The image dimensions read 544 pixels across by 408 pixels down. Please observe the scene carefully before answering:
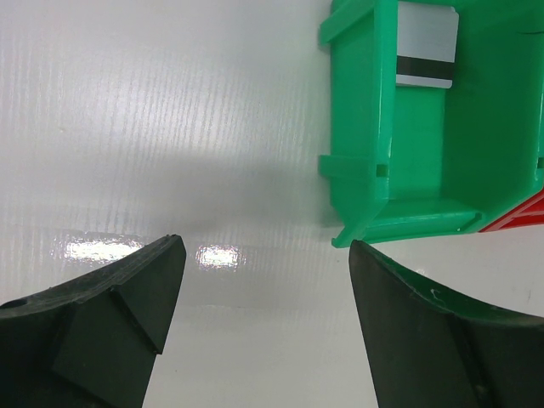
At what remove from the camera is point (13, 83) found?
7.57 inches

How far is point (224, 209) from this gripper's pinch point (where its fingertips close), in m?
0.09

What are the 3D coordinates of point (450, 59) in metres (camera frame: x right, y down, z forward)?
(0.128, -0.108, 0.241)

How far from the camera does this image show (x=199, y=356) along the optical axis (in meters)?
0.25

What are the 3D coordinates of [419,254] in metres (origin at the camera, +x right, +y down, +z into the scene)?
(0.123, 0.041, 0.284)

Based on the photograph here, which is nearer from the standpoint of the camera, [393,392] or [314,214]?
[393,392]

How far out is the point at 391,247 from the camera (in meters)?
0.28

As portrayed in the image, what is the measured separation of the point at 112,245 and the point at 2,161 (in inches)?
3.12

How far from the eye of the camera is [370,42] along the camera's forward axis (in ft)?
0.56

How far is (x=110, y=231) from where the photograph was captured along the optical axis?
21.8cm

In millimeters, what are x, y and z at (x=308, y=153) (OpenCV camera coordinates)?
(24, -39, 245)

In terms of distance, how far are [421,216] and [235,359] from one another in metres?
0.17

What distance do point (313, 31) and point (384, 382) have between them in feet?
0.72

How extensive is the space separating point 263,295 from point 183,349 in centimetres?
7.1

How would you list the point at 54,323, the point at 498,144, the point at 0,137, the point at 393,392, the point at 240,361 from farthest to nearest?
the point at 240,361
the point at 498,144
the point at 0,137
the point at 393,392
the point at 54,323

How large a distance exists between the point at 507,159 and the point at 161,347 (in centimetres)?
23.0

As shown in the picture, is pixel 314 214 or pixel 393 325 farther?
pixel 314 214

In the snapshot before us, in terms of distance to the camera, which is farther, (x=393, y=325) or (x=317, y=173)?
(x=317, y=173)

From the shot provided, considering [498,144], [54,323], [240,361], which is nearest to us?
[54,323]

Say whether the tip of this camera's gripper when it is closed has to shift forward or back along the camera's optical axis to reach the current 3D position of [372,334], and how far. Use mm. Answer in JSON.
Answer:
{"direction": "back", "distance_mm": 38}

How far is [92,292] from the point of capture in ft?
0.27

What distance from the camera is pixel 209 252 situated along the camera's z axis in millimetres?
237

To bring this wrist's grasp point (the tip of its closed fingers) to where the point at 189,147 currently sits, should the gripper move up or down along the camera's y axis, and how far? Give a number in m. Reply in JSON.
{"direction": "up", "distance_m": 0.056}

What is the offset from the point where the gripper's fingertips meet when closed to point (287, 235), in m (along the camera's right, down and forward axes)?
(0.014, 0.005, 0.101)

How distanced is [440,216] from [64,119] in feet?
0.83

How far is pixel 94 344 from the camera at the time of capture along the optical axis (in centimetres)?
7.8

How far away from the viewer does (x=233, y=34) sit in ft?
0.72
